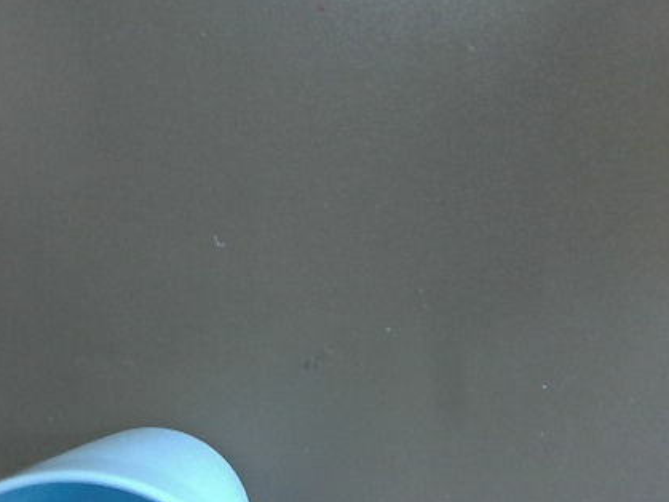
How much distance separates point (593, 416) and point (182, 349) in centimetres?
12.0

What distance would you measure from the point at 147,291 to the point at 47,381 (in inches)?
1.55

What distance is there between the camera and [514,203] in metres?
0.22

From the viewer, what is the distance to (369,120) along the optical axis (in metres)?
0.22

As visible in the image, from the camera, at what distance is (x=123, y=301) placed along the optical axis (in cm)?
21.2

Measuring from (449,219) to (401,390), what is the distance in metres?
0.05

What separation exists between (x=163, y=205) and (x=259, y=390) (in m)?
0.06

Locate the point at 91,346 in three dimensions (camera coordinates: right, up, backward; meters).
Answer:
(-0.071, -0.028, -0.211)

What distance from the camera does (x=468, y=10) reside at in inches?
8.63

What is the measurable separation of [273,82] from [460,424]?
0.371 ft

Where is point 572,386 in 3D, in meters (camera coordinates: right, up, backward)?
(0.068, -0.039, -0.218)

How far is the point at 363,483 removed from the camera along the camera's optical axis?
0.21m

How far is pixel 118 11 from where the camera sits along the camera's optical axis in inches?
8.40

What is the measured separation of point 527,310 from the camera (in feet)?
0.72

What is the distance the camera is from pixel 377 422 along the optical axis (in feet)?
0.71

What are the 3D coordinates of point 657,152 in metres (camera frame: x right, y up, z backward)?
(0.093, 0.028, -0.221)

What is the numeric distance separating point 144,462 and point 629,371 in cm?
14.1

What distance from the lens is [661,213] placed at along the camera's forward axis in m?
0.22
